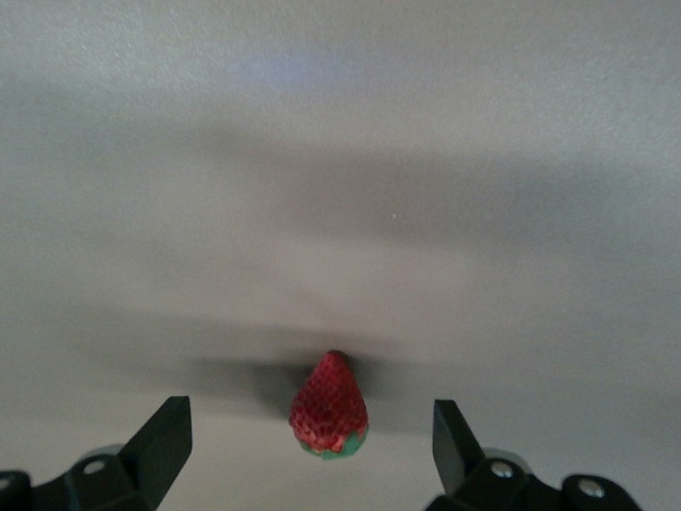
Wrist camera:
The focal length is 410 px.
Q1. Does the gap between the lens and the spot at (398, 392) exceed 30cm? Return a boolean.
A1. false

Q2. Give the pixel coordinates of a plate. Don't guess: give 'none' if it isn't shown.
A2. none

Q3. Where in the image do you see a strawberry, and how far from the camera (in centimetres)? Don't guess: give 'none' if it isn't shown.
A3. (329, 409), 15.4cm

